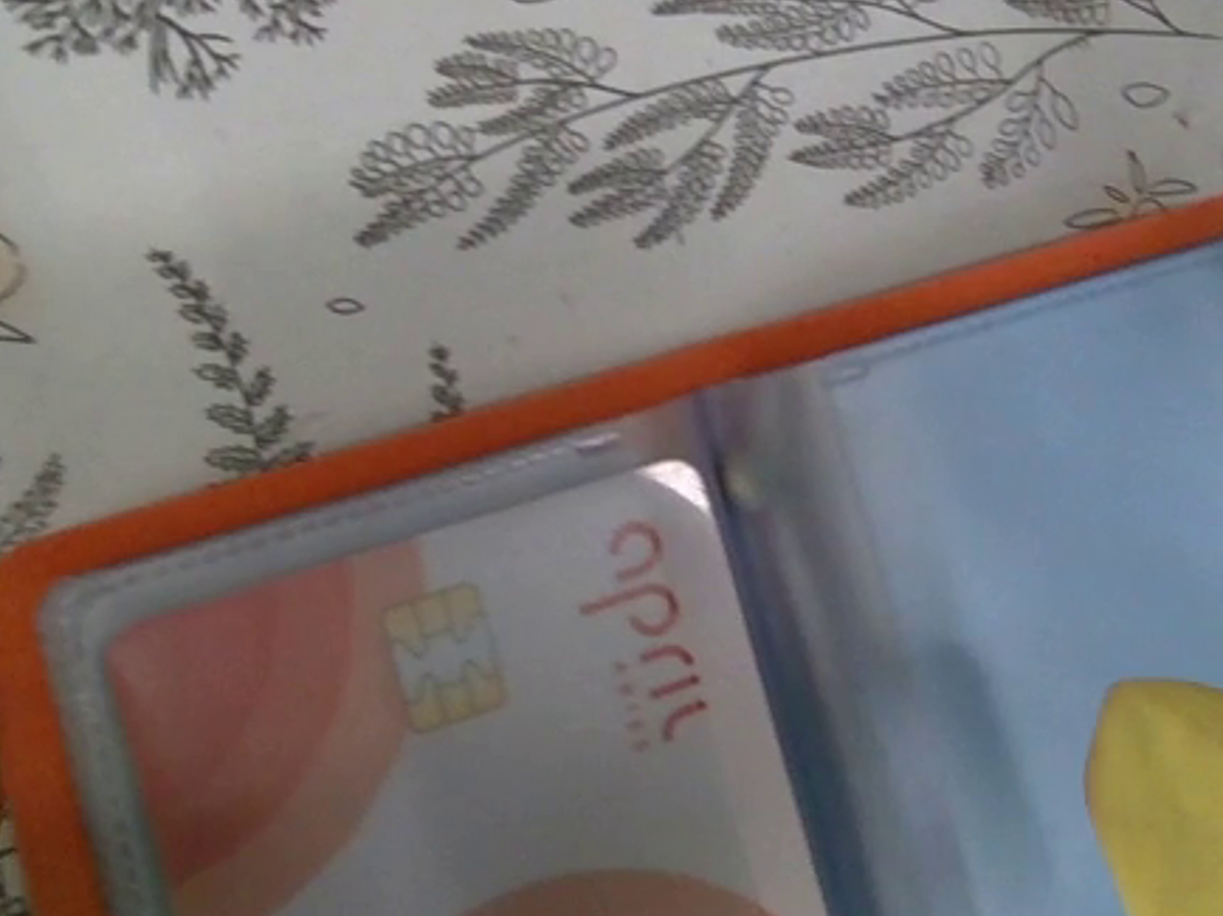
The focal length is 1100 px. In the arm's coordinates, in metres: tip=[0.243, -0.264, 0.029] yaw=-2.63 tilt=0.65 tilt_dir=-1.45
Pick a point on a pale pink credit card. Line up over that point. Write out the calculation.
Pale pink credit card: at (511, 799)
Where the gripper would land: (505, 721)
Offset right in the image ≈ 0.001 m
Offset up in the image ≈ -0.007 m
Image right, in the arm's axes = (cos(yaw), sin(yaw)) = (cos(-2.63), sin(-2.63)) = (-0.872, -0.490)
Image up, in the arm's axes = (-sin(yaw), cos(yaw)) = (0.490, -0.872)
Move = offset right × image right + offset up × image up = 0.001 × (-0.872, -0.490) + (-0.007) × (0.490, -0.872) = (-0.004, 0.006) m
Target = tip + move = (0.243, -0.264) + (-0.004, 0.006) = (0.239, -0.258) m
Length of the move = √((-0.004)² + 0.006²) = 0.007 m
Already lined up (within 0.02 m)? 0.007 < 0.02, so yes
